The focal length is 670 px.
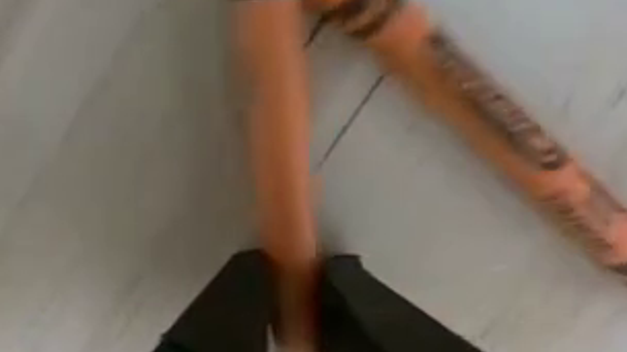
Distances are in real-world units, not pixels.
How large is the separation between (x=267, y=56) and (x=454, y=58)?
0.026 metres

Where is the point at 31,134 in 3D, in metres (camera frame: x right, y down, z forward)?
(-0.039, -0.006, 0.088)

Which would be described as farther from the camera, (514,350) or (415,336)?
(514,350)

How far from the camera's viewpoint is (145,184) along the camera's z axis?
9.3cm

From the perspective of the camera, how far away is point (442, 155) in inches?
3.93

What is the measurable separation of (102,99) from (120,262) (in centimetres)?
2.4

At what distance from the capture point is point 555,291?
0.356 ft

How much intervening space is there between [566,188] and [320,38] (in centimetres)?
4.1

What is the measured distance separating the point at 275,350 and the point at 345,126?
34mm

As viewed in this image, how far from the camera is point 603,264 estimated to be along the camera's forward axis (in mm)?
105

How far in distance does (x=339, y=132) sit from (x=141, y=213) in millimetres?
30

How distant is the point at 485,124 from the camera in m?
0.094

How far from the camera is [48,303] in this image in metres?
0.094

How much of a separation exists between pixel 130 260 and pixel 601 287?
7.3cm

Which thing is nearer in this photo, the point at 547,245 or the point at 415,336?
the point at 415,336

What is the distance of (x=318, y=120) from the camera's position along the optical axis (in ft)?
0.311

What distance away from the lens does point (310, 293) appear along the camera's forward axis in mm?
97

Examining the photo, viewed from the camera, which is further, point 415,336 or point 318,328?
point 318,328

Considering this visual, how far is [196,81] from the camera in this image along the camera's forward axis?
9.1cm

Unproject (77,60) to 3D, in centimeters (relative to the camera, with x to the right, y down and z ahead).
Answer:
(-3.2, -1.6, 8.7)

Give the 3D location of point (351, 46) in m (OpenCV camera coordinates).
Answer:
(0.005, -0.018, 0.093)
